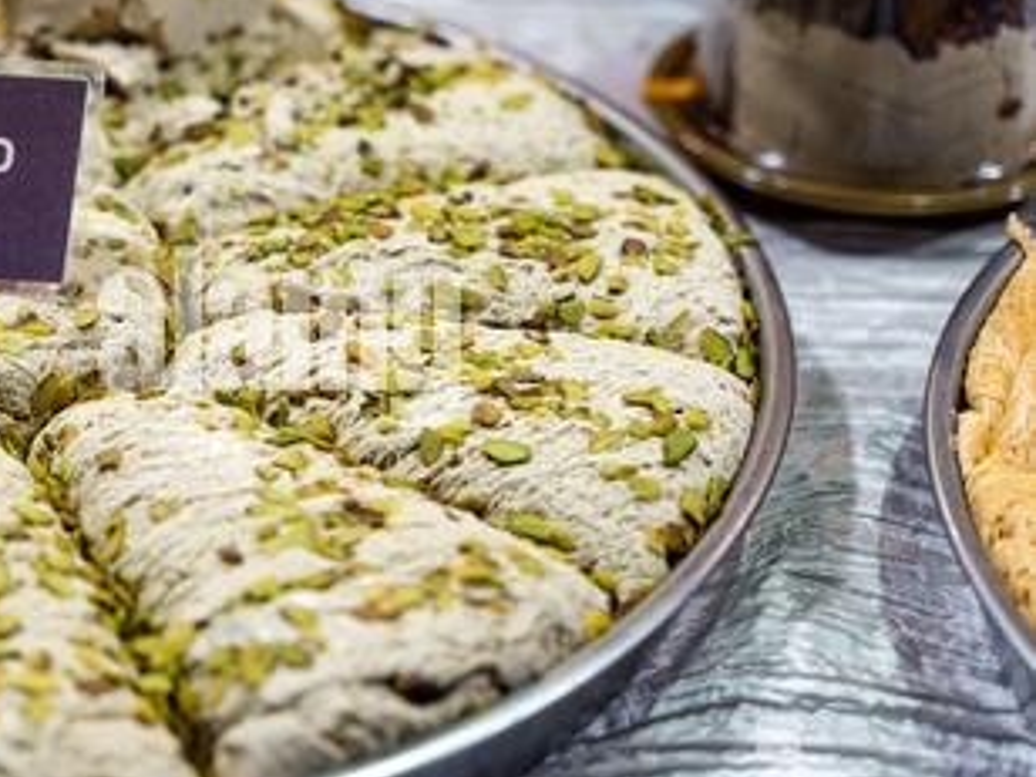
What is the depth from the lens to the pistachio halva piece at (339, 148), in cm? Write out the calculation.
Edges: (130, 191), (581, 106)
Physical span parallel to the image plane ≈ 11.6 cm
Span in pixels = √((581 - 130)² + (191 - 106)²) = 459 px
Focal length ≈ 2790 px
Depth = focal length × physical span / span in pixels = 2790 × 11.6 / 459 = 70.5 cm
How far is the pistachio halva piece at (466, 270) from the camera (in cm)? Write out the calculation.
Edges: (194, 253), (749, 306)
Physical span parallel to the image plane ≈ 13.0 cm
Span in pixels = √((749 - 194)² + (306 - 253)²) = 558 px
Depth = focal length × physical span / span in pixels = 2790 × 13.0 / 558 = 65.0 cm
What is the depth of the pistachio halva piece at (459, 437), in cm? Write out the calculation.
Edges: (192, 331), (672, 569)
Physical span parallel to the image plane ≈ 11.6 cm
Span in pixels = √((672 - 192)² + (569 - 331)²) = 536 px
Depth = focal length × physical span / span in pixels = 2790 × 11.6 / 536 = 60.4 cm
